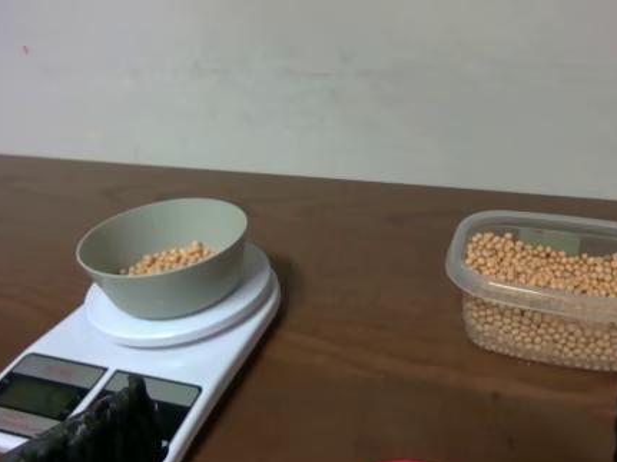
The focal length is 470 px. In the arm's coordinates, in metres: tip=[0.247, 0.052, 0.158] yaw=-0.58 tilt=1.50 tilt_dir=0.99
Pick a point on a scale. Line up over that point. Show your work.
Scale: pixel (185, 351)
Spot straight below the gripper: below the picture
Error right in the picture: about -0.136 m
Error up in the picture: about 0.186 m
Picture right, in the arm's axes = (cos(yaw), sin(yaw)) = (cos(-0.58), sin(-0.58)) = (0.836, -0.548)
Picture up, in the arm's axes = (-sin(yaw), cos(yaw)) = (0.548, 0.836)
Move = error right * picture right + error up * picture up = -0.136 * (0.836, -0.548) + 0.186 * (0.548, 0.836) = (-0.012, 0.230) m
Target = tip + move = (0.247, 0.052) + (-0.012, 0.230) = (0.235, 0.282) m
Length of the move = sqrt((-0.012)^2 + 0.230^2) = 0.230 m
Already lined up (within 0.02 m)? 0.230 >= 0.02, so no
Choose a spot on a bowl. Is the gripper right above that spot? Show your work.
Bowl: pixel (156, 228)
Spot straight below the gripper: below the picture
Error right in the picture: about -0.187 m
Error up in the picture: about 0.287 m
Picture right, in the arm's axes = (cos(yaw), sin(yaw)) = (cos(-0.58), sin(-0.58)) = (0.836, -0.548)
Picture up, in the arm's axes = (-sin(yaw), cos(yaw)) = (0.548, 0.836)
Move = error right * picture right + error up * picture up = -0.187 * (0.836, -0.548) + 0.287 * (0.548, 0.836) = (0.001, 0.342) m
Target = tip + move = (0.247, 0.052) + (0.001, 0.342) = (0.248, 0.394) m
Length of the move = sqrt(0.001^2 + 0.342^2) = 0.342 m
Lined up (within 0.02 m)? 0.342 >= 0.02, so no
